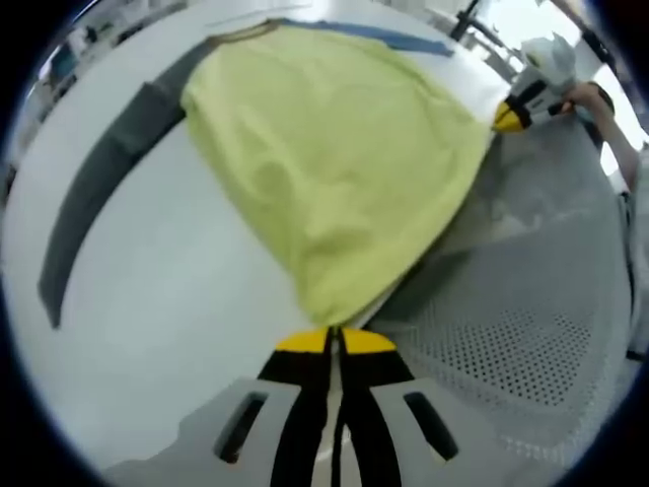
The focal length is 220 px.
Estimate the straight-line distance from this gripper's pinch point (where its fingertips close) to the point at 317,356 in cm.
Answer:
4.6

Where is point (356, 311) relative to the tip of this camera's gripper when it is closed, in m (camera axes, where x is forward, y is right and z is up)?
(0.010, 0.018, 0.002)

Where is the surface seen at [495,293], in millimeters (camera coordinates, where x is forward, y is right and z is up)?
(167, 163, -57)

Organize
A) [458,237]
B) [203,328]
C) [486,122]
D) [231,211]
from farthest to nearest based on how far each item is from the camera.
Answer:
1. [486,122]
2. [458,237]
3. [231,211]
4. [203,328]

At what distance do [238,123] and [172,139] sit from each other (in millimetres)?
71

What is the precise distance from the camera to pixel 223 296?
123 mm

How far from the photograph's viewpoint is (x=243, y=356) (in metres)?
0.114

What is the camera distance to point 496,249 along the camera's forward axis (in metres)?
0.184

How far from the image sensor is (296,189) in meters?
0.143

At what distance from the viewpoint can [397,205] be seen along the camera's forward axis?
0.512ft

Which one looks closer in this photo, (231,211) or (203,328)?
(203,328)

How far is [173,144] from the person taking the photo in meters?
0.145

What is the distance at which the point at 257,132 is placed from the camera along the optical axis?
14.9 cm

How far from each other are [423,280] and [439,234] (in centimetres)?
4.3

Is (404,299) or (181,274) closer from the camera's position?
(181,274)

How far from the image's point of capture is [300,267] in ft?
0.438

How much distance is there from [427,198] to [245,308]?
0.538ft

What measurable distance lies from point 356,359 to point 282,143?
5.81 inches

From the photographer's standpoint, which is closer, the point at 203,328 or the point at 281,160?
the point at 203,328

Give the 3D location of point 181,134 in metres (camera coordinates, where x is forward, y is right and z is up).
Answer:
(0.149, -0.143, 0.097)

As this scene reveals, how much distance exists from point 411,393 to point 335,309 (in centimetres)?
8.3

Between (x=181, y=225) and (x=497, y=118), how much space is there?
0.394 m

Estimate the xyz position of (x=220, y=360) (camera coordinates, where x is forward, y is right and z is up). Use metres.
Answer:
(0.110, -0.073, -0.080)

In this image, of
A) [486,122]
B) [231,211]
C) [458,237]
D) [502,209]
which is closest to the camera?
[231,211]

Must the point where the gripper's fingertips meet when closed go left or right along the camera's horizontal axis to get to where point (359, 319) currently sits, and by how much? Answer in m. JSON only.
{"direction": "right", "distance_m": 0.020}

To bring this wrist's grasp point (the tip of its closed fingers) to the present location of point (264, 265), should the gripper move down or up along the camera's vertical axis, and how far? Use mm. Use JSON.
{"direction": "up", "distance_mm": 33}

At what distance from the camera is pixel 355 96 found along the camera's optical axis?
0.627 feet
